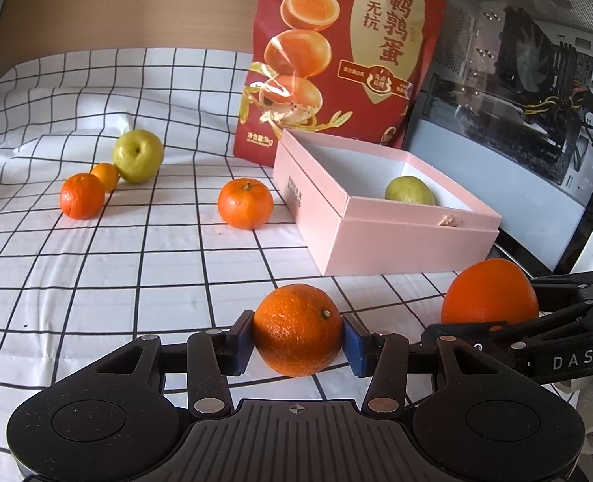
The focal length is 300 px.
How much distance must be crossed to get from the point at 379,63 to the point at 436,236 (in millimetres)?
260

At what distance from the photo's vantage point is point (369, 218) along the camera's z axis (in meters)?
0.203

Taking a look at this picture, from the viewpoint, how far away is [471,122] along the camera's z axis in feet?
1.290

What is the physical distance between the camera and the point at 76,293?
15.2 cm

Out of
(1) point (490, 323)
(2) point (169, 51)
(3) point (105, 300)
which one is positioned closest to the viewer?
(1) point (490, 323)

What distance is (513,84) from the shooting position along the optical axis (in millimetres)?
277

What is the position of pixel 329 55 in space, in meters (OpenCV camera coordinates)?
(0.043, -0.241, 0.329)

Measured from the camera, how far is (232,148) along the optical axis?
1.374 ft

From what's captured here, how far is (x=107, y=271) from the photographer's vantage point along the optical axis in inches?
6.94

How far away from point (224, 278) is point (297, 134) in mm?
221

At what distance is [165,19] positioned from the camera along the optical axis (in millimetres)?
315

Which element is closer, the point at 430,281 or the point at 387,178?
the point at 430,281

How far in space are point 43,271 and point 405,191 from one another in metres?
0.344

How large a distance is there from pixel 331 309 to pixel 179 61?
1.379ft

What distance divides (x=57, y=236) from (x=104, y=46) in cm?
32.2

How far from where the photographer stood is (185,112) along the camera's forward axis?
0.378 meters

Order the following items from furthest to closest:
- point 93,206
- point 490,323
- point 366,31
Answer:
point 366,31
point 93,206
point 490,323

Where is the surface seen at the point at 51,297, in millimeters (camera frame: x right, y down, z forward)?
(-161, 36, 142)

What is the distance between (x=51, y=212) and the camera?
0.216 metres

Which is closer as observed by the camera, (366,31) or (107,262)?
(107,262)

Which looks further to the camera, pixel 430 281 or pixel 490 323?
pixel 430 281

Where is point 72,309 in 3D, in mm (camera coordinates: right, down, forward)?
(-139, 42, 141)

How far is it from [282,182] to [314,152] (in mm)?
70
